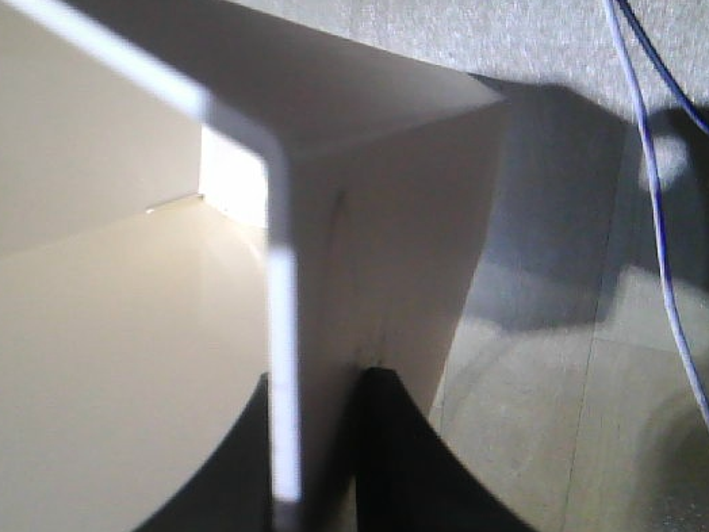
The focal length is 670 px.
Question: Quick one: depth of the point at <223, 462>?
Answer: approx. 8.6cm

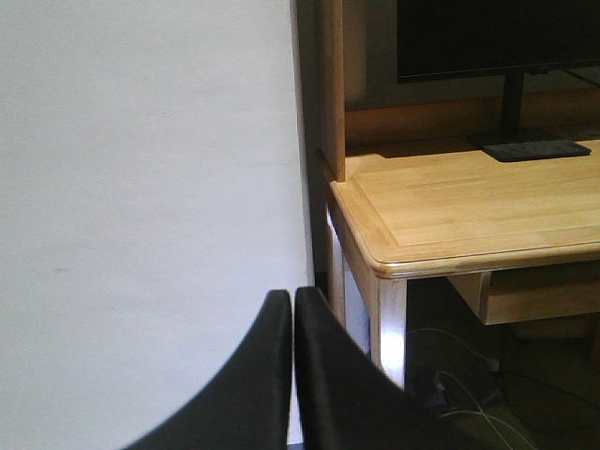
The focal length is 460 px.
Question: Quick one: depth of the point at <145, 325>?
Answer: approx. 91.4cm

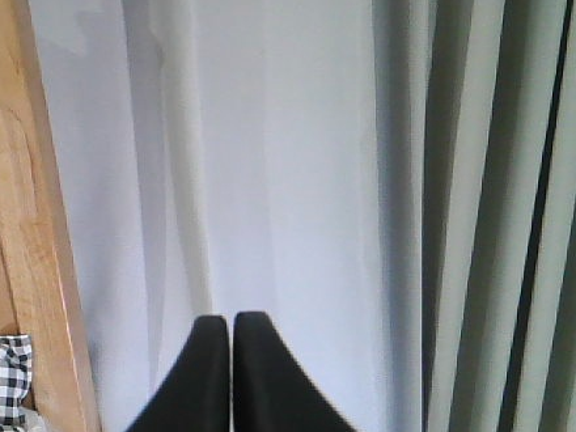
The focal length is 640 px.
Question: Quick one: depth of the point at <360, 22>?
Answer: approx. 76.2cm

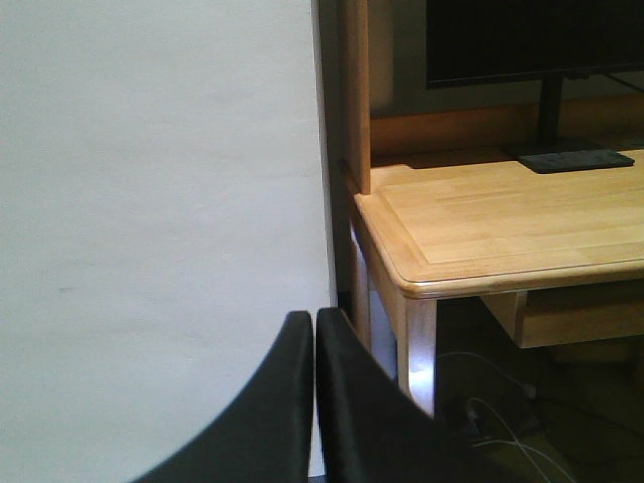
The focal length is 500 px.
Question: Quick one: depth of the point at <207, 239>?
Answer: approx. 83.6cm

